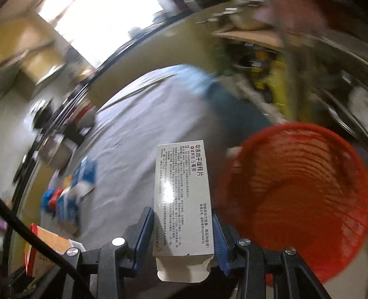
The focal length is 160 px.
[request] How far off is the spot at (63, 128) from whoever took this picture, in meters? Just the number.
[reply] 0.561
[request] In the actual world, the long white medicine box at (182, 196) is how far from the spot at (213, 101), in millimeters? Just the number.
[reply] 197
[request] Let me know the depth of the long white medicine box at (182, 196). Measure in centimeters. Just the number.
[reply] 11.7
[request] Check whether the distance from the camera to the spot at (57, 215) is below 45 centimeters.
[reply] yep
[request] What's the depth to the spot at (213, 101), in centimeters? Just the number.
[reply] 26.6
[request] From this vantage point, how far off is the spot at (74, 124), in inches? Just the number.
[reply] 22.3
